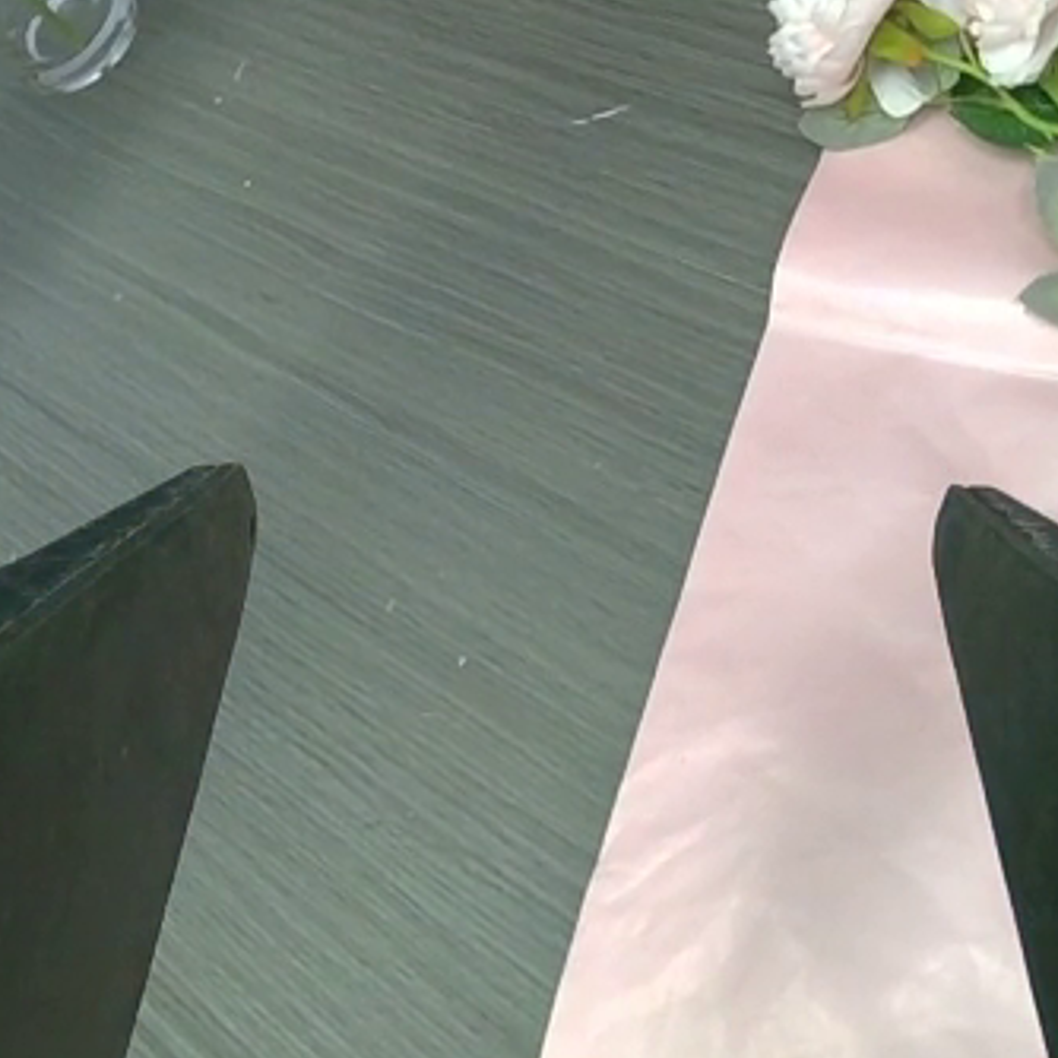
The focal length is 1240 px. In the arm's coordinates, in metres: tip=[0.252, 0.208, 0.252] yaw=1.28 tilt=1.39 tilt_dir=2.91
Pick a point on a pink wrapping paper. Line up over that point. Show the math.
Pink wrapping paper: at (799, 951)
Going straight down, the gripper lands at: (870, 816)
Offset right in the picture ~ -0.021 m
Offset up in the picture ~ -0.034 m
Picture right, in the arm's axes = (cos(yaw), sin(yaw)) = (cos(1.28), sin(1.28)) = (0.287, 0.958)
Picture up, in the arm's axes = (-sin(yaw), cos(yaw)) = (-0.958, 0.287)
Move = offset right * picture right + offset up * picture up = -0.021 * (0.287, 0.958) + (-0.034) * (-0.958, 0.287) = (0.027, -0.030) m
New position = tip + move = (0.252, 0.208) + (0.027, -0.030) = (0.279, 0.178) m
Distance to move = sqrt(0.027**2 + (-0.030)**2) = 0.040 m
Lined up before the move (within 0.02 m)? 0.040 >= 0.02, so no
